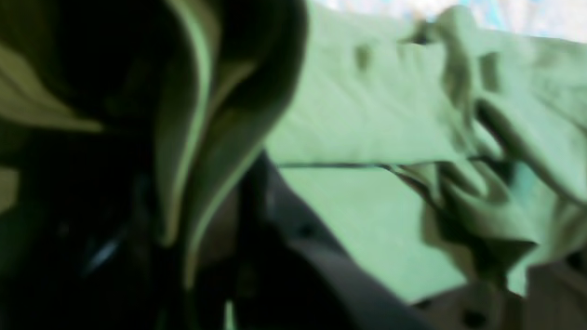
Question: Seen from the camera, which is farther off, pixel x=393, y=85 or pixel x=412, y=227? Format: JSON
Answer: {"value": "pixel x=412, y=227"}

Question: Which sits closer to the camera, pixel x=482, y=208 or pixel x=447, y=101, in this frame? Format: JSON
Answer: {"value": "pixel x=447, y=101"}

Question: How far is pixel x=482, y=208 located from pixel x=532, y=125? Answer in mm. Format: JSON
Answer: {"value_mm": 56}

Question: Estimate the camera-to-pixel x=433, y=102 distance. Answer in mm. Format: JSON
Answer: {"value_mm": 255}

